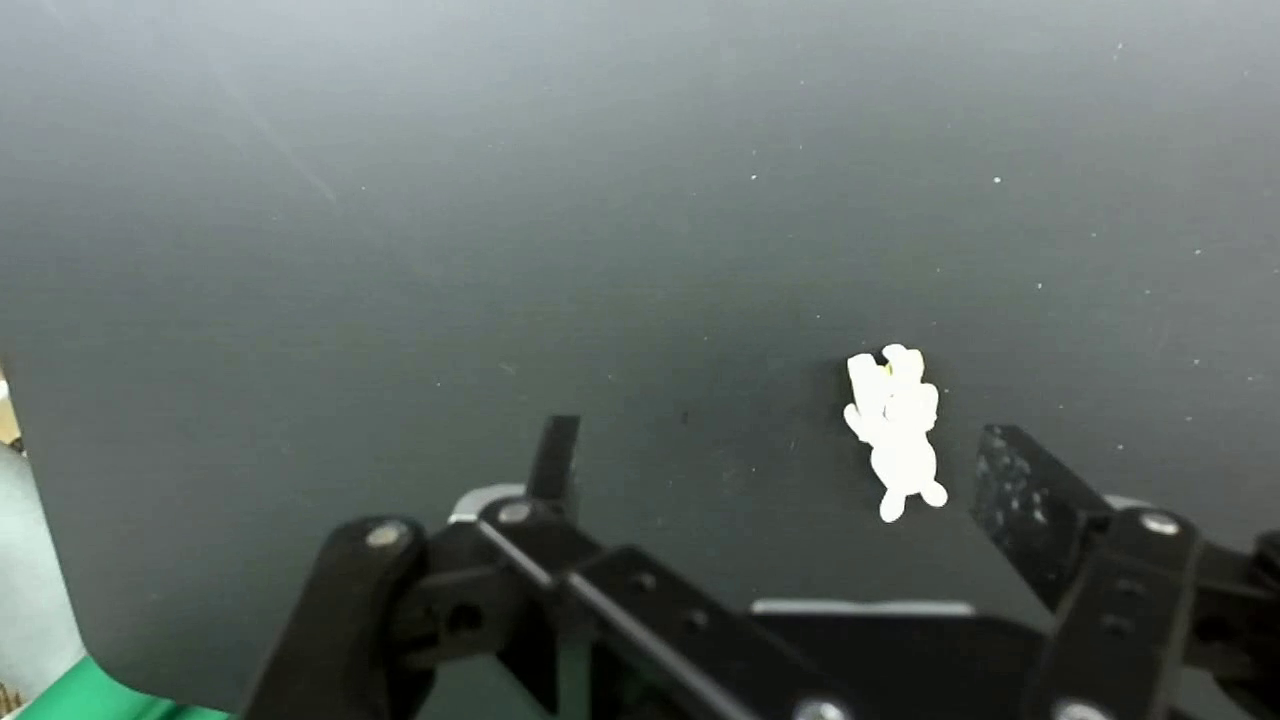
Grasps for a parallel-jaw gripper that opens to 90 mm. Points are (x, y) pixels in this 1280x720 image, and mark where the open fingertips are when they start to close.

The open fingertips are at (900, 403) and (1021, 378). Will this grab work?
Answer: No

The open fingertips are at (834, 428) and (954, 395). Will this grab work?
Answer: Yes

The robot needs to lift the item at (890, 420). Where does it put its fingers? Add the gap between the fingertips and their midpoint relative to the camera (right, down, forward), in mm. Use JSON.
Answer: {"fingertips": [[847, 446], [958, 417]], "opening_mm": 62, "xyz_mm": [146, 39, 416]}

